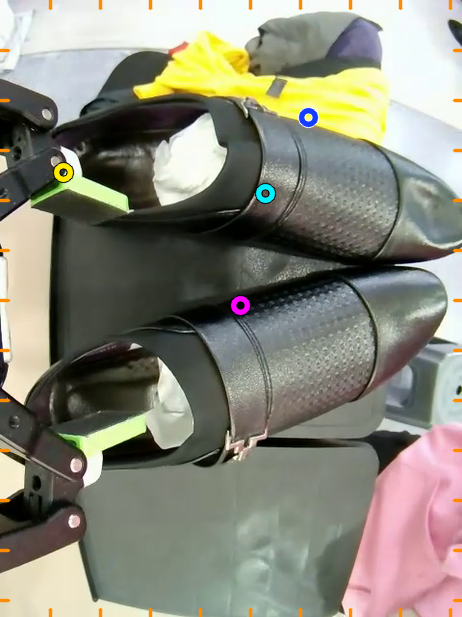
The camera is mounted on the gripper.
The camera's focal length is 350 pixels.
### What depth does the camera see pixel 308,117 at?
Roughly 53.2 centimeters

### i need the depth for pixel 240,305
Roughly 17.5 centimeters

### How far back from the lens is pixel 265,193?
Roughly 15.0 centimeters

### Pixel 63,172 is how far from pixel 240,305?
Roughly 10.8 centimeters

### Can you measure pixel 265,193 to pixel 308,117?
Roughly 49.1 centimeters

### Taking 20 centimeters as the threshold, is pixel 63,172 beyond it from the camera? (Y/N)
N

